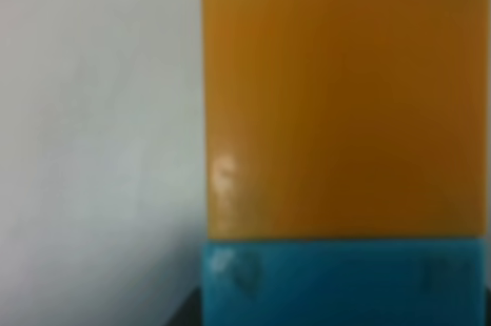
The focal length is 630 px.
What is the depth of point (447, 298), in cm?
9.7
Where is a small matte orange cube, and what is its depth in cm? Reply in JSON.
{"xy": [346, 90], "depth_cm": 9.5}
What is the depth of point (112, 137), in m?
0.124
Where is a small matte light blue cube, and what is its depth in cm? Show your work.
Position in the image: (344, 307)
Edge pixels: (202, 322), (484, 322)
Span in the image = 484 - 202 = 282 px
True span: about 4.3 cm
Distance from the camera = focal length * true span / span in the image = 630 * 4.3 / 282 = 9.6 cm
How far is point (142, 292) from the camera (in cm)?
12.5
